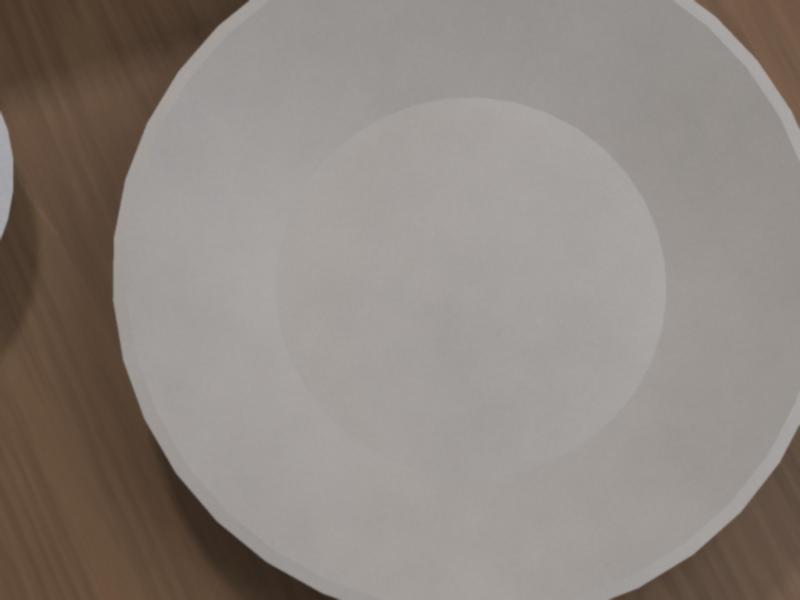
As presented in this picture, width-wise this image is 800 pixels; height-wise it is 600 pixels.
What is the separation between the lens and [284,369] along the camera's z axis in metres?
0.524

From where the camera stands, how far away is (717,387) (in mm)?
514

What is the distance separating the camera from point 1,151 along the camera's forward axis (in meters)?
0.519

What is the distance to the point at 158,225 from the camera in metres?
0.516

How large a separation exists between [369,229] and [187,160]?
0.151 feet

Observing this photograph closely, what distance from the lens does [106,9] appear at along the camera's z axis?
550 millimetres

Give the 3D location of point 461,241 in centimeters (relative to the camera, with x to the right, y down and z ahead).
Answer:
(1.5, -1.4, 53.1)

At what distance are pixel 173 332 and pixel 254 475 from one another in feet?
0.124

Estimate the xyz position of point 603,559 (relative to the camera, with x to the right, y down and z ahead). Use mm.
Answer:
(45, 57, 498)

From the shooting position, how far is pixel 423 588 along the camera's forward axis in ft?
1.626

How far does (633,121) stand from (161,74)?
114 millimetres

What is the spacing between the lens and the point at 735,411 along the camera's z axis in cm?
50.8

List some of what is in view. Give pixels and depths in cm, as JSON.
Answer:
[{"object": "plate", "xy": [467, 290], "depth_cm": 52.8}]

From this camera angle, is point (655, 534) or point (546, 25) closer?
point (655, 534)

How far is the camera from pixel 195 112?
52.1 centimetres

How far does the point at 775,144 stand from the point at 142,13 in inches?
6.15
